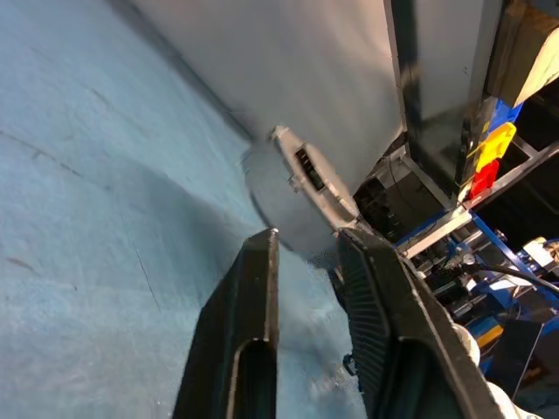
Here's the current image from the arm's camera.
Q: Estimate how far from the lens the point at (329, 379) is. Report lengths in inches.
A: 10.5 in
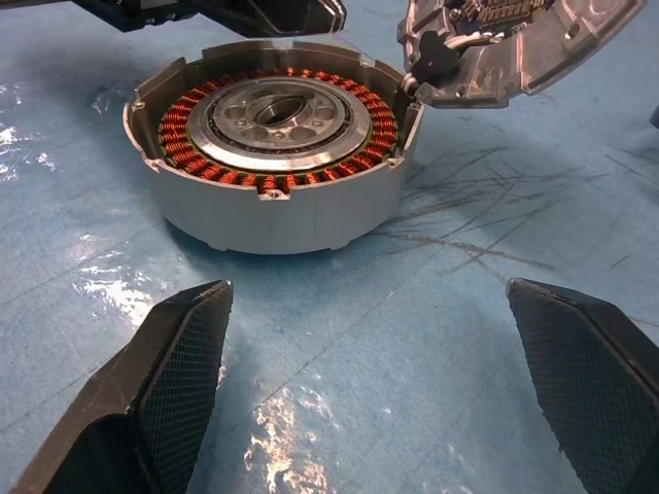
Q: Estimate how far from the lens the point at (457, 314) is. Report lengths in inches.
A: 4.8 in
